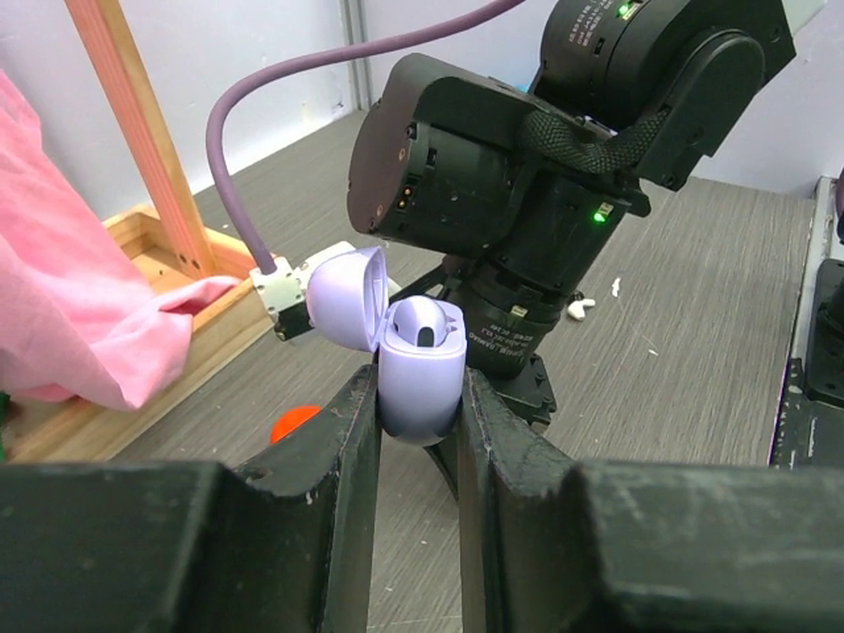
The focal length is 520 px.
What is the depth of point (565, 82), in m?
0.22
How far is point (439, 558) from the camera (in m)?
0.31
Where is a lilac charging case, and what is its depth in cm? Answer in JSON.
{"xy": [422, 387], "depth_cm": 11.3}
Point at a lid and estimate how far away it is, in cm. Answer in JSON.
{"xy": [335, 301], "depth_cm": 11.7}
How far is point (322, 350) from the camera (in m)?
0.46
